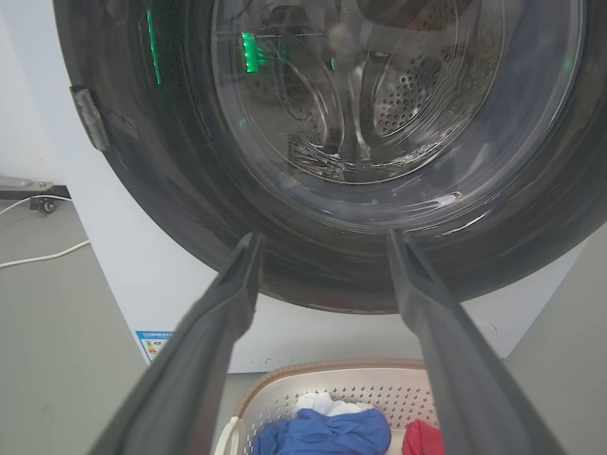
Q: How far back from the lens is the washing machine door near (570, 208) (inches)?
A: Close to 10.7 inches.
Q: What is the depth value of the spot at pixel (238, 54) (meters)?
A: 0.268 meters, roughly.
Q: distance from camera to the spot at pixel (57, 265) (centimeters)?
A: 79.1 centimeters.
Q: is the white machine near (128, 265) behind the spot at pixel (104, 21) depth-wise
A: yes
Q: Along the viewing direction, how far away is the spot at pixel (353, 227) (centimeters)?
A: Roughly 33.4 centimeters from the viewpoint.
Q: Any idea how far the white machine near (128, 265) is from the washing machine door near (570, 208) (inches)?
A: Around 18.9 inches.
